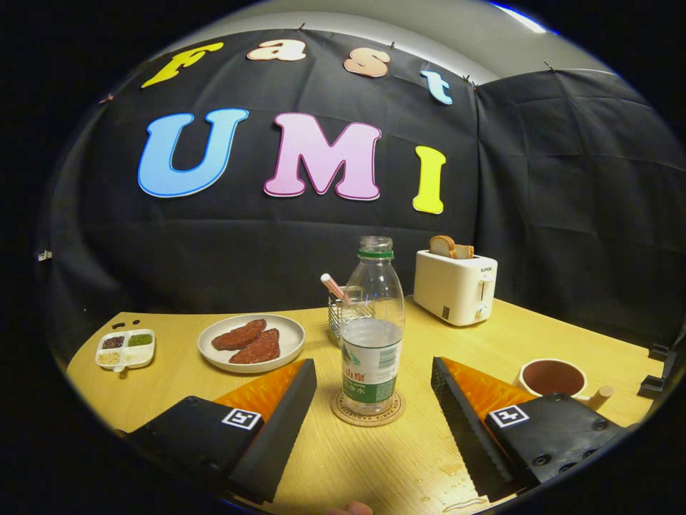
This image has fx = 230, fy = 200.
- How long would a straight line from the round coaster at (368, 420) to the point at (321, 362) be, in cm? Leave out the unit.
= 14.3
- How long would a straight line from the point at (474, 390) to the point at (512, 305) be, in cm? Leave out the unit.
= 61.3
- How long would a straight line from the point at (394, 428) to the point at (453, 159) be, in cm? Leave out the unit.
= 102.0
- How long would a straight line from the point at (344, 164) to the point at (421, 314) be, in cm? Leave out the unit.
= 50.4
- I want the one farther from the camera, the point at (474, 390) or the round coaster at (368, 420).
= round coaster at (368, 420)
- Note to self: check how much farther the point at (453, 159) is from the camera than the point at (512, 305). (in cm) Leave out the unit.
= 29.6
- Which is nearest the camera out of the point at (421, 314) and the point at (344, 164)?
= point at (421, 314)
